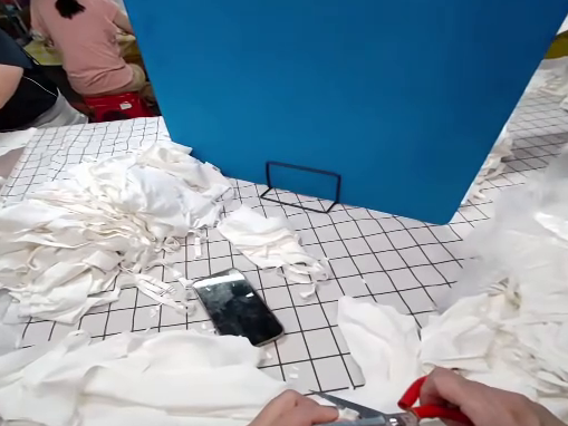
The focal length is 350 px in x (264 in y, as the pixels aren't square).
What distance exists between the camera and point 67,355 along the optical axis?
430mm

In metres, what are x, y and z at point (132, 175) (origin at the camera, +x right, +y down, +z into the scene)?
(-0.272, -0.088, 0.623)

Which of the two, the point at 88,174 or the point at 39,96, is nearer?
the point at 88,174

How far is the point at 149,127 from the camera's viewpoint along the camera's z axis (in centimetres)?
99.6

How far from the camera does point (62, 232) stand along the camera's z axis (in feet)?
1.756

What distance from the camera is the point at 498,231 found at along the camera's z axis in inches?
17.99

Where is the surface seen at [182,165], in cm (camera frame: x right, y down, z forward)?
(-20.7, -12.6, 71.7)

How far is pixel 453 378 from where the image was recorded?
23.5cm

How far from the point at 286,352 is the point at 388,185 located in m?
0.384

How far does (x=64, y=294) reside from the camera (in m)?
0.502

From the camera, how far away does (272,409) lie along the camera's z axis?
0.229 metres

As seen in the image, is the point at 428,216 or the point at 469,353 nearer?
the point at 469,353

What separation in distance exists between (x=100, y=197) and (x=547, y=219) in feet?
2.325

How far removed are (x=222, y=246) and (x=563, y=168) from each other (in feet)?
2.190

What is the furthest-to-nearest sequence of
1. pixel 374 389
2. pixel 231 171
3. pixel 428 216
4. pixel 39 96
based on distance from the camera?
pixel 39 96 → pixel 231 171 → pixel 428 216 → pixel 374 389

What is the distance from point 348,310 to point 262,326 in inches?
4.68

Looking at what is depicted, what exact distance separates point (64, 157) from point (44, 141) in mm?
165

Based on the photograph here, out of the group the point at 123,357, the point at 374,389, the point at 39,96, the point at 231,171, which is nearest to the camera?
the point at 374,389

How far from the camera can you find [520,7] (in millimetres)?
370

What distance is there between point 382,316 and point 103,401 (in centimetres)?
34.9

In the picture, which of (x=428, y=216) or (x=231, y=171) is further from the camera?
(x=231, y=171)

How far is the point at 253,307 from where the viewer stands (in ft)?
1.577

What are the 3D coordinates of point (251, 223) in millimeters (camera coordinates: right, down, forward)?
(-60, 27, 631)
